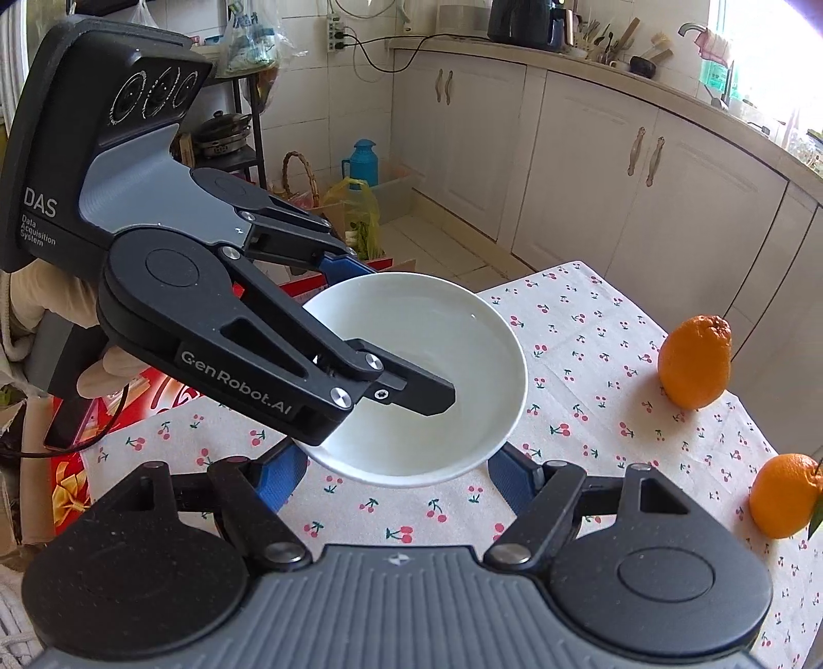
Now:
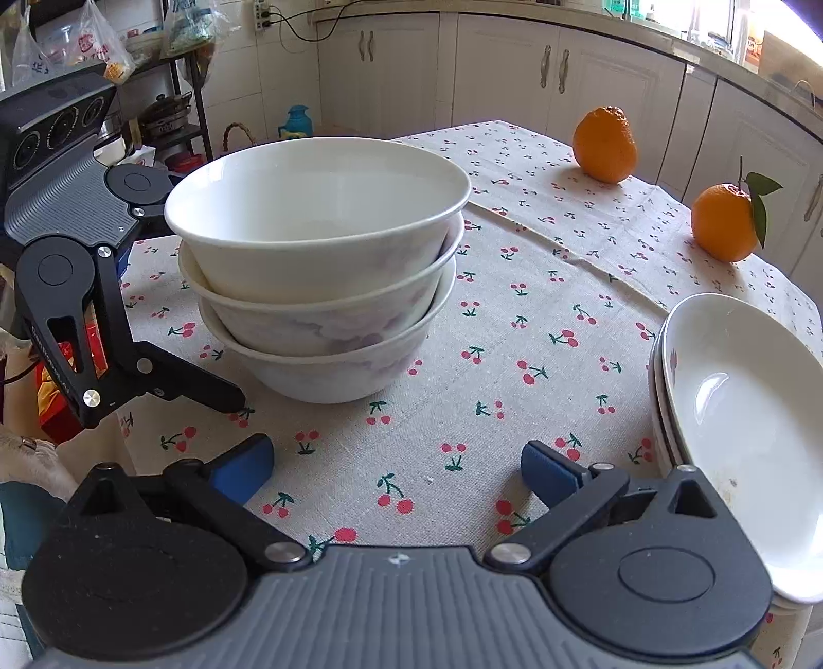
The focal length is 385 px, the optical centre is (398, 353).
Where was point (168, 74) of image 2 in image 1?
[229, 89]
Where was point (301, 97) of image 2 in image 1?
[370, 131]
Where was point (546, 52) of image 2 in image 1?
[638, 135]
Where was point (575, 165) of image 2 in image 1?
[654, 371]
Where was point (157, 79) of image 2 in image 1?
[216, 94]
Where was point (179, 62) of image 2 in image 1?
[240, 80]
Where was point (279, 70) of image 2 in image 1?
[349, 98]
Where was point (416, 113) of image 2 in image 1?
[489, 172]
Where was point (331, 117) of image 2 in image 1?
[399, 154]
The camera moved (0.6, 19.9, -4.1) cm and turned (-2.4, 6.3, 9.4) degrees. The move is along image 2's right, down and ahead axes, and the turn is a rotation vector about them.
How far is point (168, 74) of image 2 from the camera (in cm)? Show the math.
Match in image 1: (229, 89)
Lens distortion: too large to triangulate
Depth: about 104.2 cm
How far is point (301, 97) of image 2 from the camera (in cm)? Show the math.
Match in image 1: (370, 131)
Lens distortion: too large to triangulate
Depth: about 153.5 cm
